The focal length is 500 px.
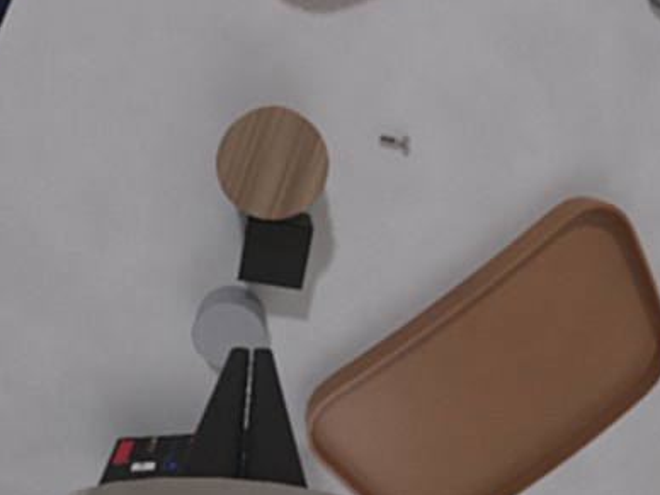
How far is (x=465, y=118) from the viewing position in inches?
10.96

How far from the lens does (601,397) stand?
1.149ft

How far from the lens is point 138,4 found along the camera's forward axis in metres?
0.240

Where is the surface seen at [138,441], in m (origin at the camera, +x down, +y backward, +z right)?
(0.138, -0.315, -0.129)

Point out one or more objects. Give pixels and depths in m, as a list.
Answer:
- tray [499, 373]: 0.329 m
- cube [276, 250]: 0.254 m
- bolt [397, 140]: 0.273 m
- cylinder [273, 164]: 0.218 m

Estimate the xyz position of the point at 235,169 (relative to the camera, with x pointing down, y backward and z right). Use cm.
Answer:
(-3.4, -21.7, -4.2)

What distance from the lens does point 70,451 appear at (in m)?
0.321

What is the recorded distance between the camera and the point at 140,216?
0.275 metres

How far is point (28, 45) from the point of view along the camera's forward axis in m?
0.237

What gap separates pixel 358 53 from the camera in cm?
26.2

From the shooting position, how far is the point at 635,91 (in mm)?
285

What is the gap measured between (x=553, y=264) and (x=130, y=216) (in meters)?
0.267
